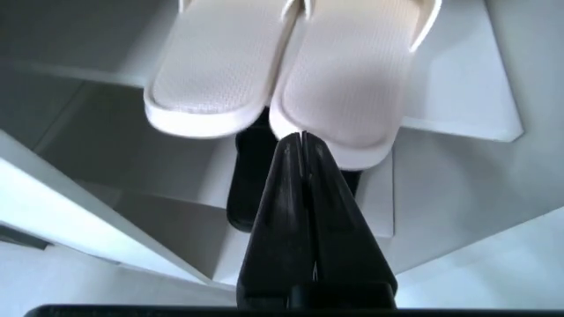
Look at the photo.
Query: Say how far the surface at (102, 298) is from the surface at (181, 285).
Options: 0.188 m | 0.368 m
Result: 0.188 m
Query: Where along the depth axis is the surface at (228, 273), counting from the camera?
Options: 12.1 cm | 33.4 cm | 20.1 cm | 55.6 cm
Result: 55.6 cm
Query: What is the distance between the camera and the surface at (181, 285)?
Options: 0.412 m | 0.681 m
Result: 0.681 m
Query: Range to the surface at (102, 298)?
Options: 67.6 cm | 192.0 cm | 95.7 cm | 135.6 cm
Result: 67.6 cm
